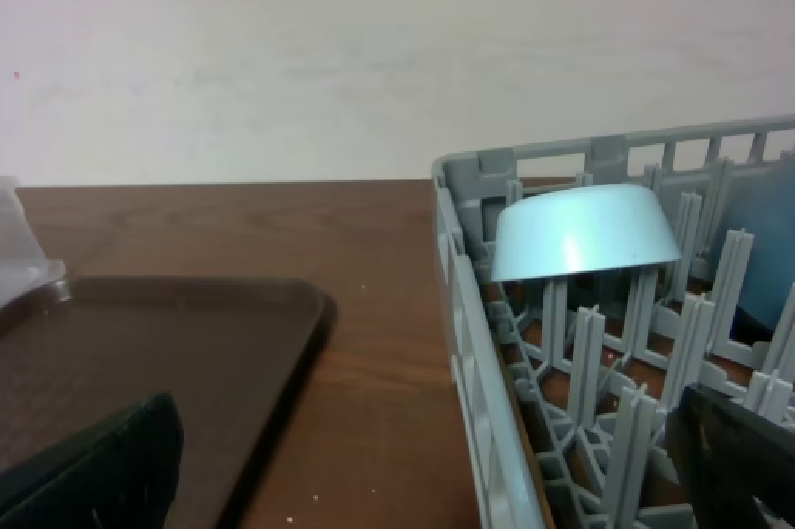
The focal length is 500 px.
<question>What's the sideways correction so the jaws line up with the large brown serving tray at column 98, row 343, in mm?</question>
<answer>Left: 264 millimetres.</answer>
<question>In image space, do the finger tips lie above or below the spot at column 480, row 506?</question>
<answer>Above.</answer>
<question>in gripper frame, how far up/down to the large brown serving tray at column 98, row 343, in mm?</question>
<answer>Down: 169 millimetres.</answer>
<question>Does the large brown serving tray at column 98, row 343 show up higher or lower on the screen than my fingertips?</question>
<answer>Higher.</answer>
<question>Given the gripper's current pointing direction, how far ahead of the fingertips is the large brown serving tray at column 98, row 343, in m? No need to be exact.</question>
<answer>Roughly 0.27 metres.</answer>
